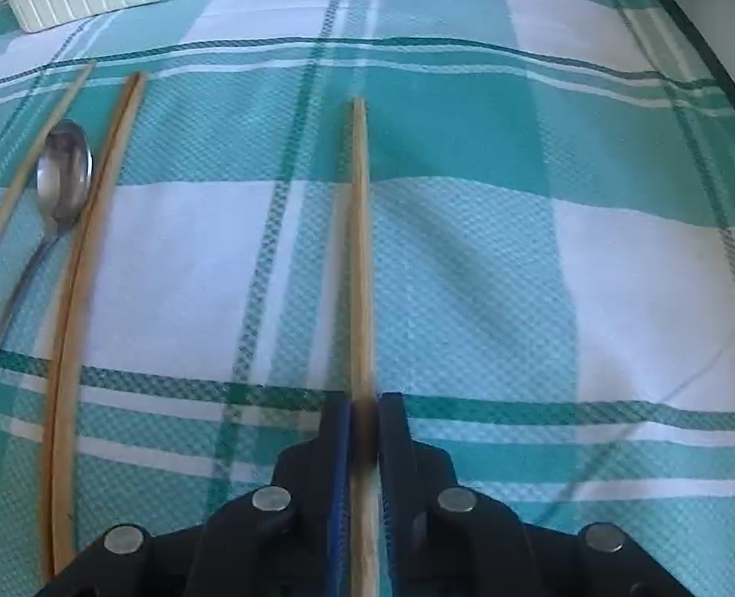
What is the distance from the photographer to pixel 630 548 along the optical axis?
6.0cm

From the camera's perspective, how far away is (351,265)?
0.498ft

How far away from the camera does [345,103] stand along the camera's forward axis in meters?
0.188

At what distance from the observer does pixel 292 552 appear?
6.8cm

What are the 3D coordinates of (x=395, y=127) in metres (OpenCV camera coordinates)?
(0.011, -0.067, 0.180)

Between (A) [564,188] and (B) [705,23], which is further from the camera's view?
(B) [705,23]

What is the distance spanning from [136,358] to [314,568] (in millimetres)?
101

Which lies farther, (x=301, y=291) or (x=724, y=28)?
(x=724, y=28)

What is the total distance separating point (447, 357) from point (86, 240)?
0.448ft

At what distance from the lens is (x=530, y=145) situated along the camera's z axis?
0.572ft

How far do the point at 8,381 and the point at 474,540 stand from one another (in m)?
0.157

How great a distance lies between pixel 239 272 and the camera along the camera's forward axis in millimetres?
152

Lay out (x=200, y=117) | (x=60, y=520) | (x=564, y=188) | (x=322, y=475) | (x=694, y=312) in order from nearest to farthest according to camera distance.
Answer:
(x=322, y=475) < (x=60, y=520) < (x=694, y=312) < (x=564, y=188) < (x=200, y=117)

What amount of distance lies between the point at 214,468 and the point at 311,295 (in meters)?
0.060

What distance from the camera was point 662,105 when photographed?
18.7 centimetres

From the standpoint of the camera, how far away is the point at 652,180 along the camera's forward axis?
0.544 feet

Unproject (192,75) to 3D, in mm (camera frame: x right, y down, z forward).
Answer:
(-84, -107, 202)

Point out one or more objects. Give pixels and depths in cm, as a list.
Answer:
- spoon (58, 184): 15.5 cm
